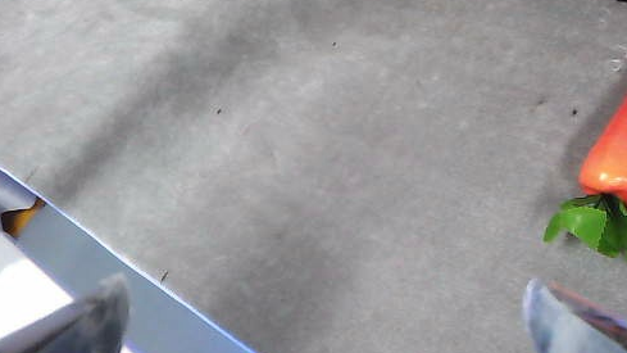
**Question:** Am I, at my fingertips, closer than 10 centimeters to the orange carrot at pixel (619, 167)?
**Answer:** no

